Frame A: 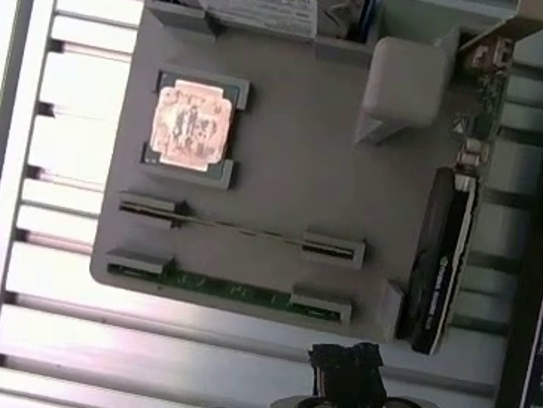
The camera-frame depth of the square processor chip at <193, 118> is 341 millimeters.
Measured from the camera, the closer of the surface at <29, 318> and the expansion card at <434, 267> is the expansion card at <434, 267>.
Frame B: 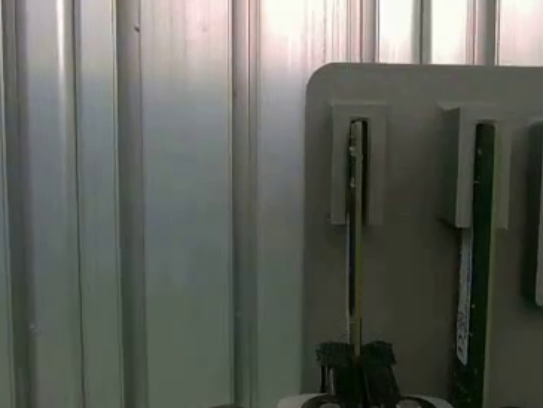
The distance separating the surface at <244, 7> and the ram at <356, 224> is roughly 87 millimeters.
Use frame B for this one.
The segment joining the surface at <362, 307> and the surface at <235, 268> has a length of 46 millimeters.
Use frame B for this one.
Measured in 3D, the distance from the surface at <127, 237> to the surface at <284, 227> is 56 millimeters.
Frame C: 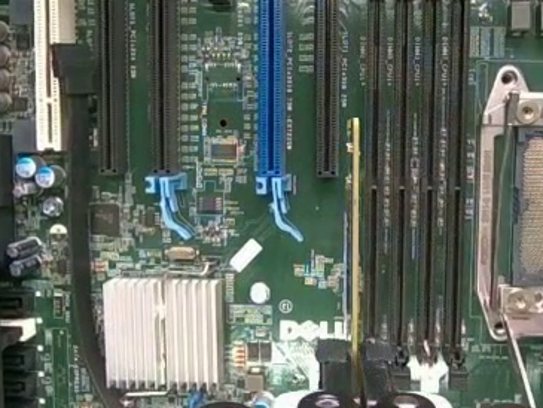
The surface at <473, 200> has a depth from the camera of 215 millimeters.
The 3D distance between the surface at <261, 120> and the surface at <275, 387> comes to 105 millimeters.
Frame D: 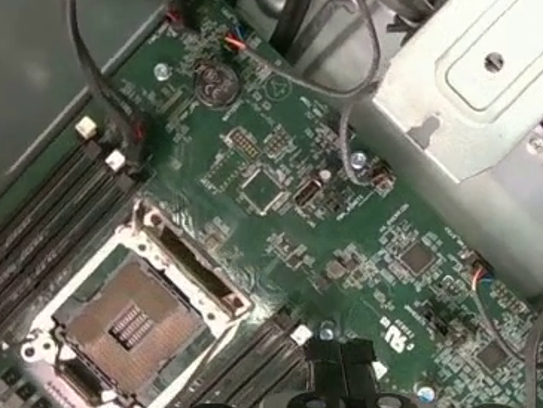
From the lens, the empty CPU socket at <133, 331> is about 293 millimeters away.
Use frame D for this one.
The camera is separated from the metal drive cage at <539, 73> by 182 millimeters.
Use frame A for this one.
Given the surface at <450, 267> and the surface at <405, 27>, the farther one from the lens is the surface at <405, 27>.
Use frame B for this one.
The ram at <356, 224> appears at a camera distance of 168 millimeters.
